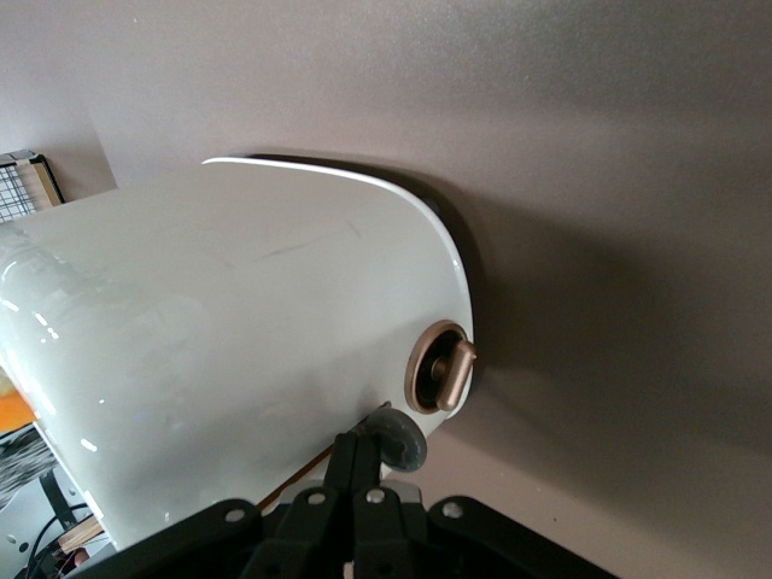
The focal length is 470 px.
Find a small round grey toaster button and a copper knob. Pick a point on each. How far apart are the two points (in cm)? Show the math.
Small round grey toaster button: at (401, 438), depth ≈ 15.4 cm
Copper knob: at (444, 367), depth ≈ 19.0 cm
Difference in the image plane ≈ 2.6 cm
Depth difference = 19.0 - 15.4 = 3.6 cm
Straight-line distance = √(difference in the image plane² + depth difference²) = √(2.6² + 3.6²) = 4.4 cm
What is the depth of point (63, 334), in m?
0.12
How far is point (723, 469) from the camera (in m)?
0.17
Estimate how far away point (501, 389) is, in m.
0.23
